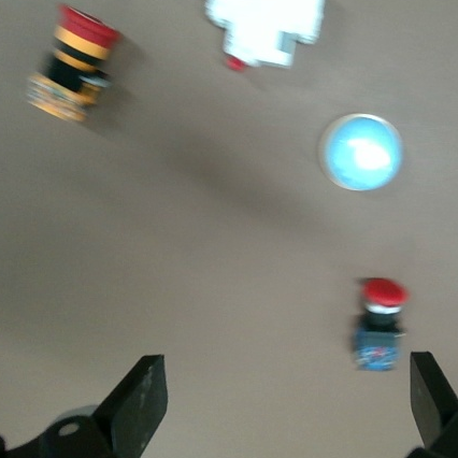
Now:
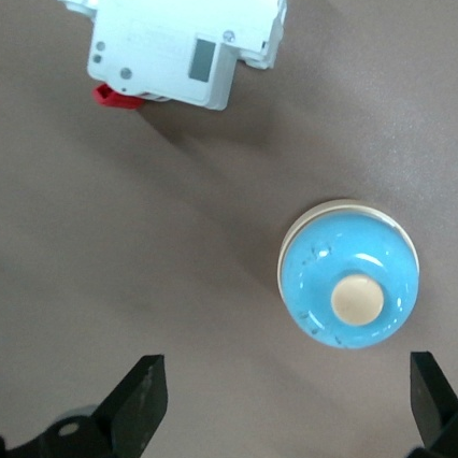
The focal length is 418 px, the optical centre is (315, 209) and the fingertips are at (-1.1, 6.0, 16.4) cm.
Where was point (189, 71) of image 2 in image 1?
[277, 47]
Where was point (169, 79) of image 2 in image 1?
[266, 51]
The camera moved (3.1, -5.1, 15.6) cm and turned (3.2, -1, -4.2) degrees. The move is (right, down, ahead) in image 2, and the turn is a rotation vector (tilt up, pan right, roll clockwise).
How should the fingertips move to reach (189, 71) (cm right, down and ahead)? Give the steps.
Same point in image 1: (277, 47)
Lens distortion: small
With the camera's turn undone = (277, 47) rotated by (-3.2, 1, 4.2) degrees = (296, 71)
Disparity in x = 296 - 189 = 107 px
Pixels from centre = 296 - 315 = -19 px
Depth = (focal length · move right - pixels from centre · move ahead) / disparity = (418 · 3.1 - (-19) · 15.6) / 107 = (1295.8 - (-296.4)) / 107 = 1592.2 / 107 = 14.9 cm
Right of the camera = (x - centre x) · depth / focal length = (189 - 315) · 14.9 / 418 = -4.5 cm
Down from the camera = (y - centre y) · depth / focal length = (71 - 209) · 14.9 / 418 = -4.9 cm
Offset = (right, down, depth) - fingertips = (-4.5, -4.9, 14.9) - (-1.1, 6.0, 16.4) = (-3.4, -10.9, -1.5) cm
Between the fingers? no
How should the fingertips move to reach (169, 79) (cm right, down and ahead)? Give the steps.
Same point in image 1: (266, 51)
Lens distortion: small
With the camera's turn undone = (266, 51) rotated by (-3.2, 1, 4.2) degrees = (285, 75)
Disparity in x = 285 - 169 = 116 px
Pixels from centre = 285 - 315 = -30 px
Depth = (focal length · move right - pixels from centre · move ahead) / disparity = (418 · 3.1 - (-30) · 15.6) / 116 = (1295.8 - (-468)) / 116 = 1763.8 / 116 = 15.2 cm
Right of the camera = (x - centre x) · depth / focal length = (169 - 315) · 15.2 / 418 = -5.3 cm
Down from the camera = (y - centre y) · depth / focal length = (79 - 209) · 15.2 / 418 = -4.7 cm
Offset = (right, down, depth) - fingertips = (-5.3, -4.7, 15.2) - (-1.1, 6.0, 16.4) = (-4.2, -10.7, -1.2) cm
Between the fingers? no
